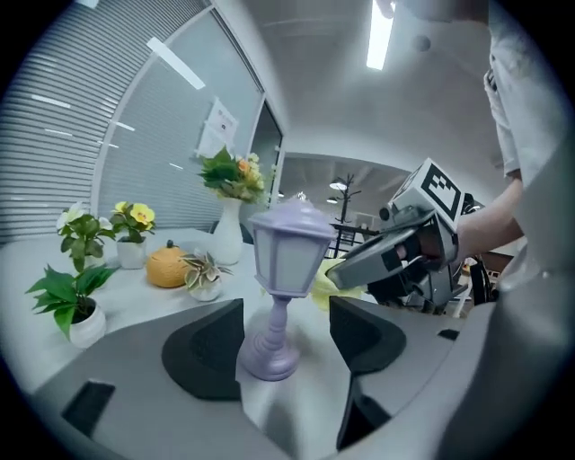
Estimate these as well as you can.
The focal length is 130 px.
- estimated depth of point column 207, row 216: 97cm
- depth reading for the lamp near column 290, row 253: 9cm
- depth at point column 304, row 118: 216cm
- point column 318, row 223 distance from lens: 10cm
